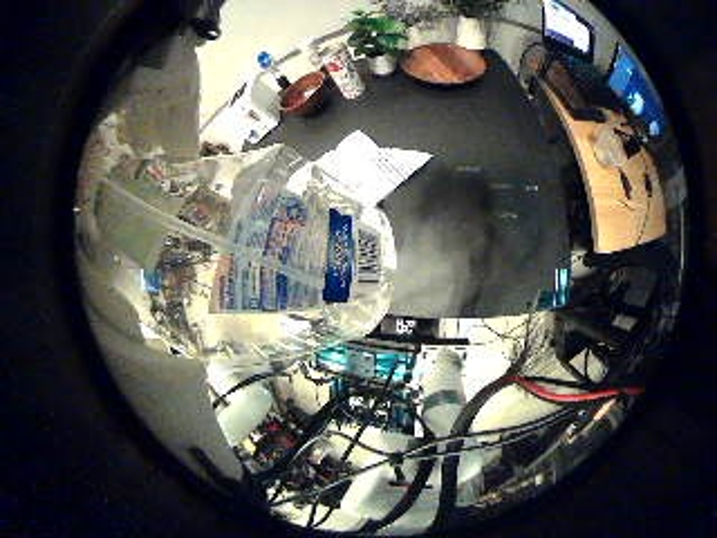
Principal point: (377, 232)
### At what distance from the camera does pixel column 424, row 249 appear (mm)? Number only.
338

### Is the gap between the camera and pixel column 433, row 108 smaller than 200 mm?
nope

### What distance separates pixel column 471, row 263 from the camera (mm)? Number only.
309

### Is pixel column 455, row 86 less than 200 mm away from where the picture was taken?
nope

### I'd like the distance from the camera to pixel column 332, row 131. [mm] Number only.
457

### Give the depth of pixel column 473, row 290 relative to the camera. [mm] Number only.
299

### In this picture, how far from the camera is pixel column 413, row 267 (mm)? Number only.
338

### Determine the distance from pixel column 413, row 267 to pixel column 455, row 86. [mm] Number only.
528

